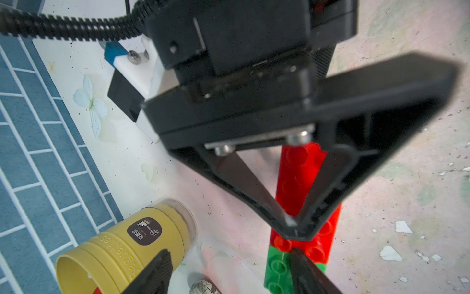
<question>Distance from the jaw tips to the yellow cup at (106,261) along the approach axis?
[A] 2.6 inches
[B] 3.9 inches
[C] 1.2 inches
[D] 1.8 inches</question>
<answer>D</answer>
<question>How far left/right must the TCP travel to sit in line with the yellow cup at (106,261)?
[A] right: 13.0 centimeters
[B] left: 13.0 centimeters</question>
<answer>B</answer>
